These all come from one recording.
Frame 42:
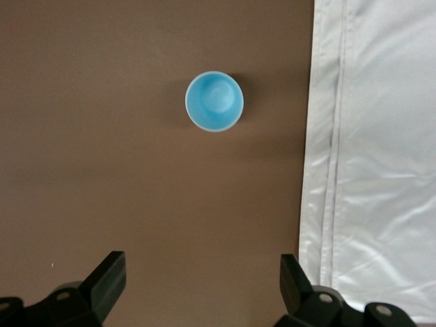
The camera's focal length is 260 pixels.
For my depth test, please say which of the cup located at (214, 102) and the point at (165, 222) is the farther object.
The point at (165, 222).
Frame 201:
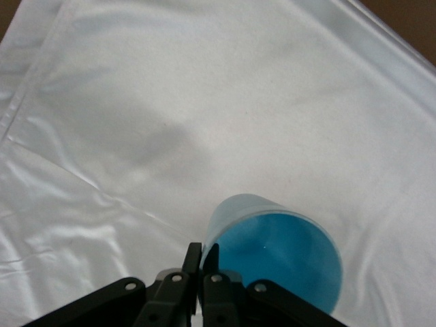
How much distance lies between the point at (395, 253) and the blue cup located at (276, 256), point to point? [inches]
10.3 inches.
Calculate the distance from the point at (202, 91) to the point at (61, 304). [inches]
14.3 inches.
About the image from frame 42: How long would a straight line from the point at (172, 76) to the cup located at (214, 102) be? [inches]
3.1 inches.
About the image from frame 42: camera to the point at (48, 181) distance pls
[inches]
19.4 inches.
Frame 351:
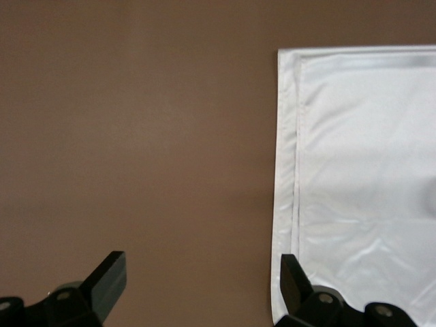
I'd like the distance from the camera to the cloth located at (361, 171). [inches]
22.0 inches.
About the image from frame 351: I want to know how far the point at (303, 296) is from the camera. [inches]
4.5 inches.
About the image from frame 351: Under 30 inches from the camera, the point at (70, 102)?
Yes.
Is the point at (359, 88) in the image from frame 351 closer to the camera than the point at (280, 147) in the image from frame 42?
No.
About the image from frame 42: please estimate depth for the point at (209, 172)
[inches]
18.4 inches.
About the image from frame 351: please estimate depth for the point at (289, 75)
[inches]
21.5 inches.
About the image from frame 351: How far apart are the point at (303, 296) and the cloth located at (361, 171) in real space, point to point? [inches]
20.5 inches.
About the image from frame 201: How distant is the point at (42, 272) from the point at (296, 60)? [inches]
17.4 inches.
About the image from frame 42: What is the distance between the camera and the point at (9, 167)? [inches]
19.1 inches.
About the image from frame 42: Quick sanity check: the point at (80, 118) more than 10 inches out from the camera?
Yes.
